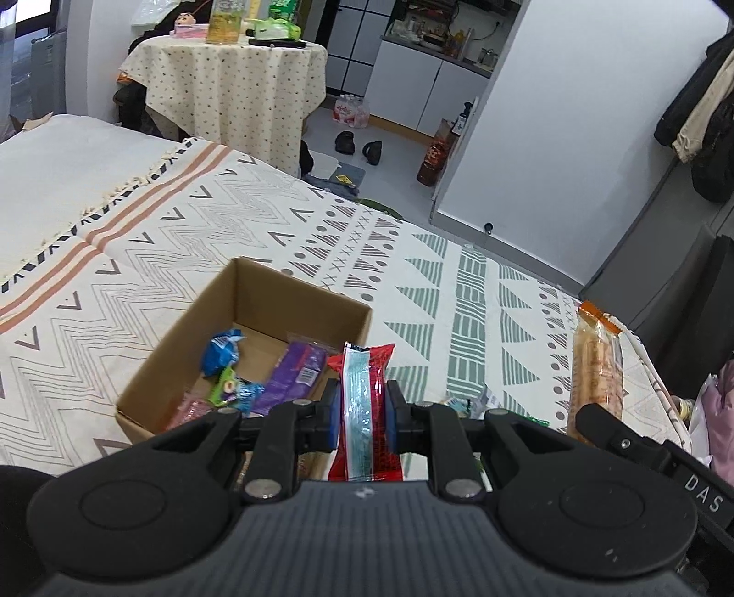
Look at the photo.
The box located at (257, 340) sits 375 mm from the camera.
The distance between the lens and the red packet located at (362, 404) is 132 mm.
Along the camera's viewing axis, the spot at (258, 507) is 53 mm out.
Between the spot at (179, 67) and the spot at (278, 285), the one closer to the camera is the spot at (278, 285).
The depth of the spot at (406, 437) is 98 mm.
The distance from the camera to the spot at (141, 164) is 572 mm.
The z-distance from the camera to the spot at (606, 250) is 1385 mm.
